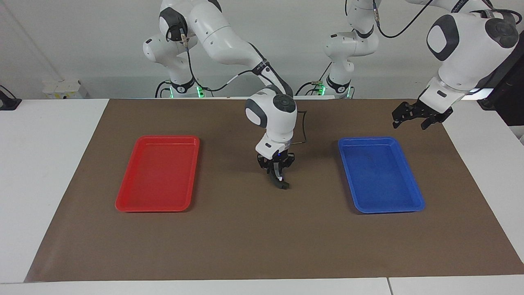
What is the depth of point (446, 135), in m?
1.141
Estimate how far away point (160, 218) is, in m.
0.887
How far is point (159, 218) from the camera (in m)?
0.887
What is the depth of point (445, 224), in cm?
89.7
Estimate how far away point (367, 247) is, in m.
0.845
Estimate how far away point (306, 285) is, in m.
0.774
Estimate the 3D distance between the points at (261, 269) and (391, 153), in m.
0.708
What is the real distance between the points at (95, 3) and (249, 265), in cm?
163.5
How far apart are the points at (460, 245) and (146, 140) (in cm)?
124.0
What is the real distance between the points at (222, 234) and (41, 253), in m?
0.578
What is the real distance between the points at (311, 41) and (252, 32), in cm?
40.4
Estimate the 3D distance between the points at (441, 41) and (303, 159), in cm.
59.8
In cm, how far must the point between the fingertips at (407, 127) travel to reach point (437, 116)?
8.1
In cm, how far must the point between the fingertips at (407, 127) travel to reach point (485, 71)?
27.6
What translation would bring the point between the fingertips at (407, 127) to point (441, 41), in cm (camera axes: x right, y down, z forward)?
-4.5, -18.3, -21.0
